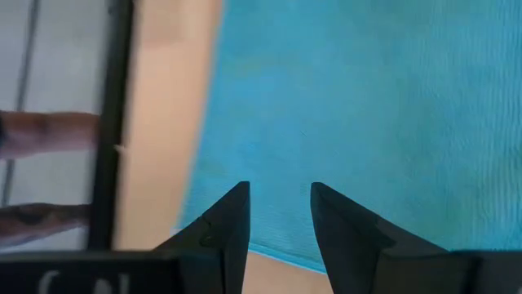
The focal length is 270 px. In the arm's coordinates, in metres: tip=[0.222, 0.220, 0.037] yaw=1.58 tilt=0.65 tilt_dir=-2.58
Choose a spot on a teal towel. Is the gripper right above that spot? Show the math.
Teal towel: pixel (364, 102)
Going straight down, the gripper lands at: (308, 193)
Error right in the picture ≈ 0.033 m
Error up in the picture ≈ 0.051 m
Picture right, in the arm's axes = (cos(yaw), sin(yaw)) = (cos(1.58), sin(1.58)) = (-0.009, 1.000)
Picture up, in the arm's axes = (-sin(yaw), cos(yaw)) = (-1.000, -0.009)
Move = error right · picture right + error up · picture up = 0.033 · (-0.009, 1.000) + 0.051 · (-1.000, -0.009) = (-0.051, 0.033) m
New position = tip + move = (0.222, 0.220) + (-0.051, 0.033) = (0.171, 0.253) m
Distance to move = √((-0.051)² + 0.033²) = 0.061 m
Lined up (within 0.02 m)? 0.061 ≥ 0.02, so no
